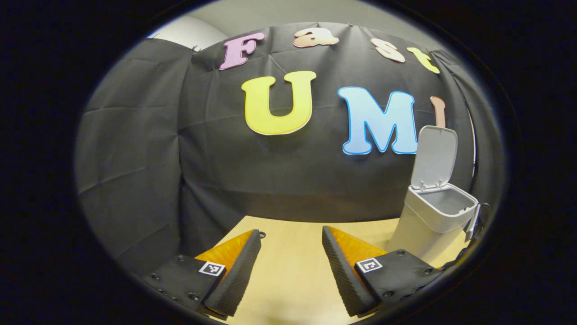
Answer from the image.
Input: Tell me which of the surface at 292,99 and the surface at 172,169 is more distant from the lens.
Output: surface at 172,169
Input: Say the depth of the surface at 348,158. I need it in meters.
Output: 0.547
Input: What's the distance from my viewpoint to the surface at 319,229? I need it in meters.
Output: 0.616
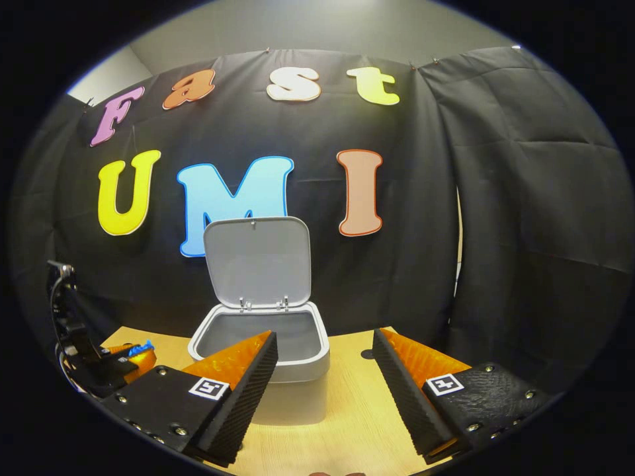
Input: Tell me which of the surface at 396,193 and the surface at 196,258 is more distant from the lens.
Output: surface at 396,193
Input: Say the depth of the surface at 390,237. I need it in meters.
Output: 0.664
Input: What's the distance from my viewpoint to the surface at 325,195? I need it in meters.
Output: 0.598
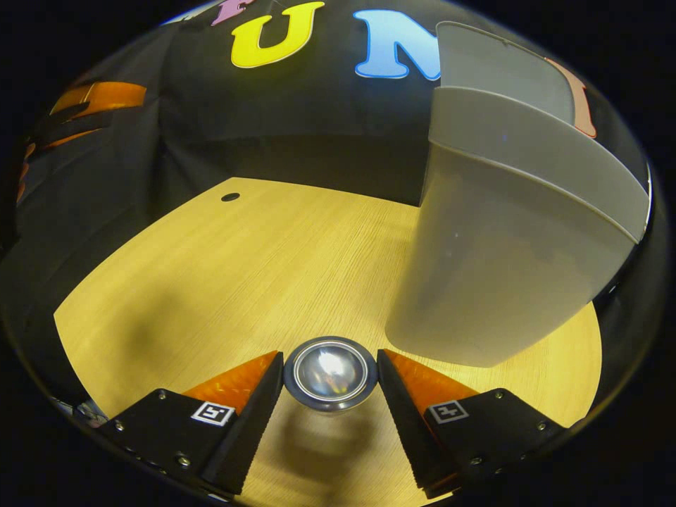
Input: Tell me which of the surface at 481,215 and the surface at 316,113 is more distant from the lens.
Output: surface at 316,113
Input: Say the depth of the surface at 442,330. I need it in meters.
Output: 0.175
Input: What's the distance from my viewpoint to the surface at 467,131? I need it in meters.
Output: 0.079
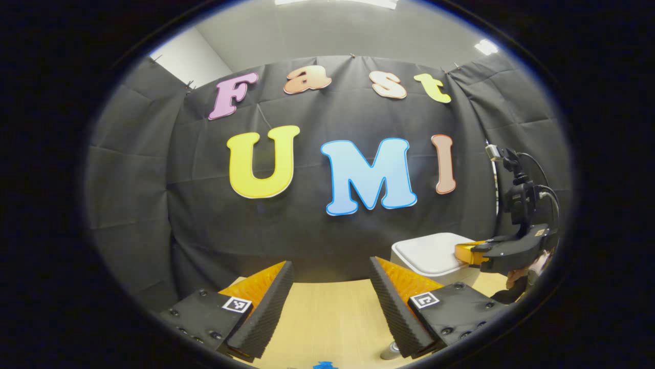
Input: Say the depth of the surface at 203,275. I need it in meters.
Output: 0.631
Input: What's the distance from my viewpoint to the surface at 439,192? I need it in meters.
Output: 0.589
